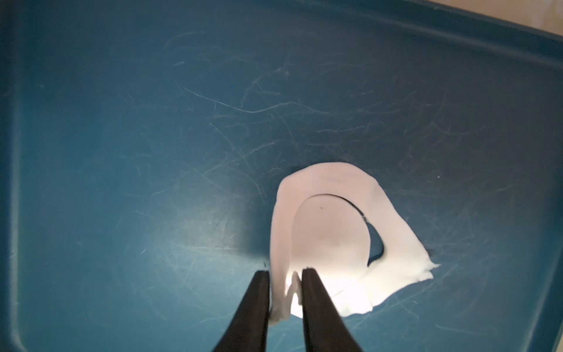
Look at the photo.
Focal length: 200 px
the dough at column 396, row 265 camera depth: 0.130 m
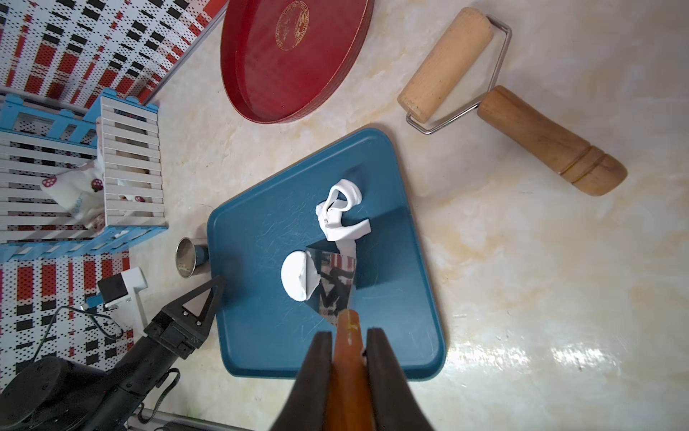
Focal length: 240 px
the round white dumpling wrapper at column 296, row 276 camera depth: 0.338 m
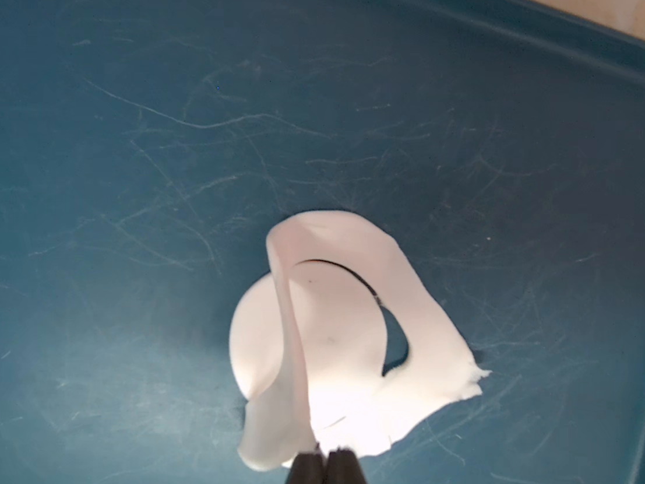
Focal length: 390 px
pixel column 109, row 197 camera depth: 0.147 m
